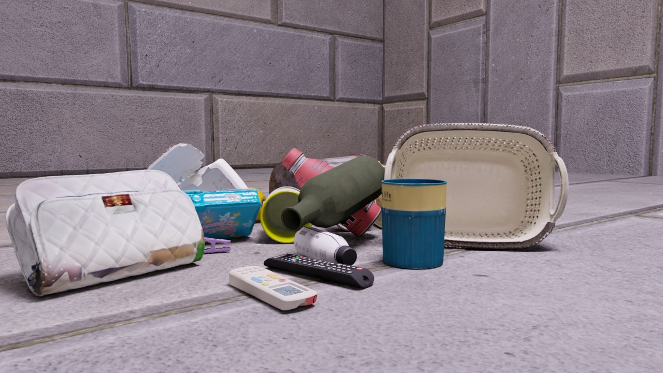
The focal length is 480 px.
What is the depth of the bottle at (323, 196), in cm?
77.6
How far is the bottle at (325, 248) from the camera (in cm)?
60.6
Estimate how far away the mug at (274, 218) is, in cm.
77.8
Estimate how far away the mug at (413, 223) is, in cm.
62.6
